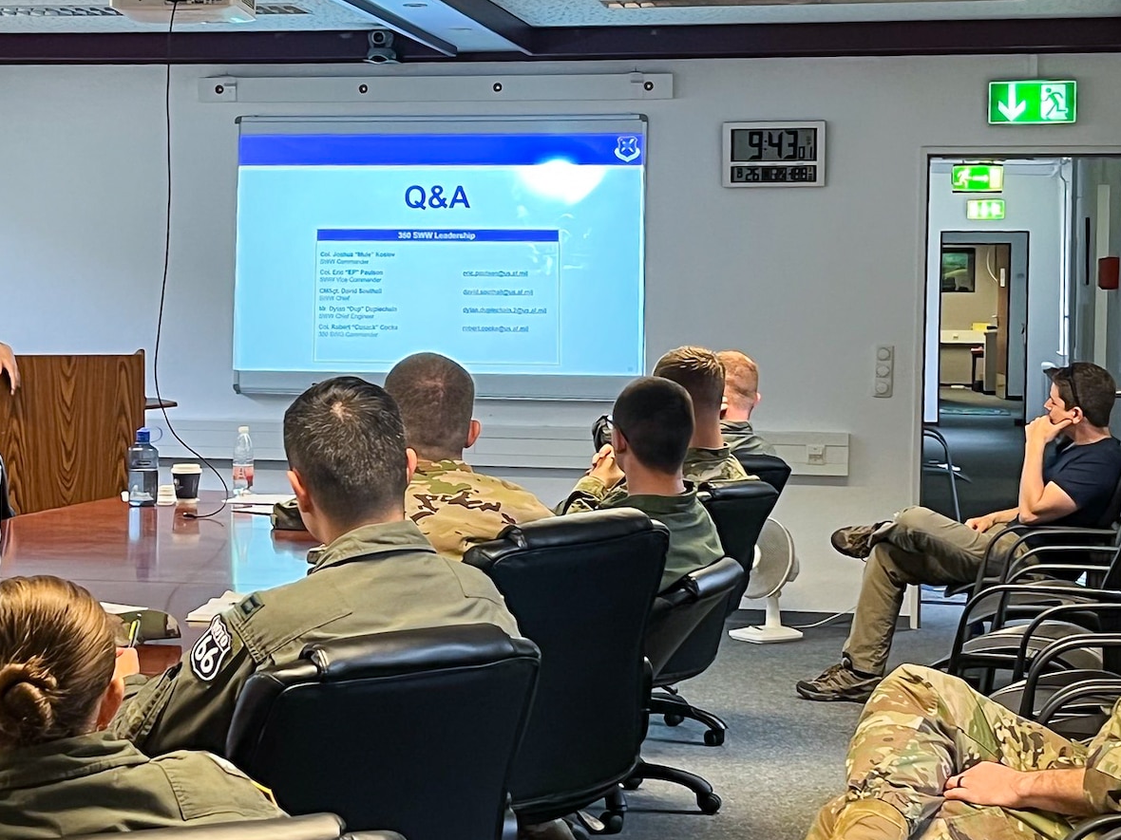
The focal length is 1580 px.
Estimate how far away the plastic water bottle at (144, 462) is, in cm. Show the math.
Edges: (143, 427), (142, 506)
Actual size ≈ 24.9 cm
Size in pixels = √((143 - 142)² + (506 - 427)²) = 79 px
Depth = focal length · actual size / size in pixels = 1580 · 24.9 / 79 = 498.0 cm
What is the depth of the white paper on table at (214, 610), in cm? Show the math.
Edges: (189, 625), (238, 592)
Actual size ≈ 11.7 cm
Size in pixels = √((238 - 189)² + (625 - 592)²) = 59 px
Depth = focal length · actual size / size in pixels = 1580 · 11.7 / 59 = 313.3 cm
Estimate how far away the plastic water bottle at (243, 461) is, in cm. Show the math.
Edges: (243, 425), (243, 495)
Actual size ≈ 24.0 cm
Size in pixels = 495 - 425 = 70 px
Depth = focal length · actual size / size in pixels = 1580 · 24.0 / 70 = 541.7 cm
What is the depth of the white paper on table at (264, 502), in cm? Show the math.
Edges: (226, 499), (293, 501)
Actual size ≈ 21.5 cm
Size in pixels = √((293 - 226)² + (501 - 499)²) = 67 px
Depth = focal length · actual size / size in pixels = 1580 · 21.5 / 67 = 507.0 cm
